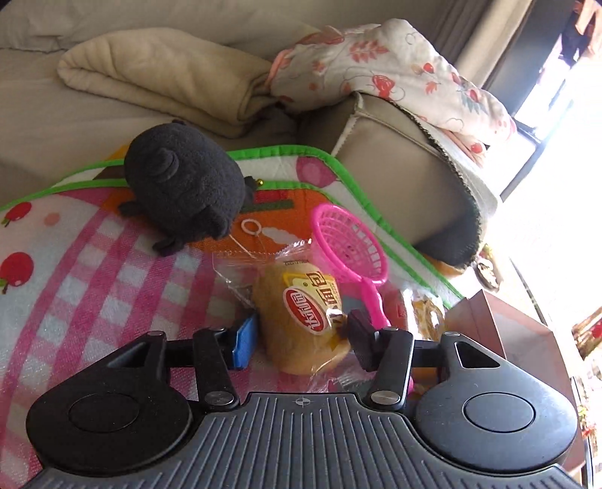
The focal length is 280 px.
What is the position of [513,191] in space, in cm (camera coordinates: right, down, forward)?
(198.5, -54.1, 206.4)

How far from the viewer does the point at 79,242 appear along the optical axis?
143 mm

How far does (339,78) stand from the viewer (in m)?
0.309

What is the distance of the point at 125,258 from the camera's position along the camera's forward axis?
0.157 m

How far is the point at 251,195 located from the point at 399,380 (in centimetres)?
21.1

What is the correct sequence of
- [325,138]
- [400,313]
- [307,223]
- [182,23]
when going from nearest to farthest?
1. [400,313]
2. [307,223]
3. [325,138]
4. [182,23]

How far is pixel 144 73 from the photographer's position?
36.2 centimetres

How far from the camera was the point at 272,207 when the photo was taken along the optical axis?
0.263 m

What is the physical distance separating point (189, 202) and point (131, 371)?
0.369 ft

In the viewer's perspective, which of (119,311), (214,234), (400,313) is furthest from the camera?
(400,313)

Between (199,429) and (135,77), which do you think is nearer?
(199,429)

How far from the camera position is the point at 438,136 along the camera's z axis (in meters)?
0.303

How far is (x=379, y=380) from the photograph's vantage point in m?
0.068

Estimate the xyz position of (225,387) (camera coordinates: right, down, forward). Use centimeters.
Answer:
(-2.0, 3.7, 6.6)

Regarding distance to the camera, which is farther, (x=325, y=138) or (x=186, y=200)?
(x=325, y=138)

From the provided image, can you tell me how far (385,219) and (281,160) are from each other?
14.4 centimetres

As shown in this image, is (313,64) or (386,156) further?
(313,64)

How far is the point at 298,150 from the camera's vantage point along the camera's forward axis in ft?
0.947

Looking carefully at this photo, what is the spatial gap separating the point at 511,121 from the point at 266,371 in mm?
500

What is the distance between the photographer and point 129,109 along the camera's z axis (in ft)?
1.299

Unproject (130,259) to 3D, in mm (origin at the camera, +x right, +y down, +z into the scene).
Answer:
(-111, 7, 158)

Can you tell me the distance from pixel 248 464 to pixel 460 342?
76mm

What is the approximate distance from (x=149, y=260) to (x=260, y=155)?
0.557ft
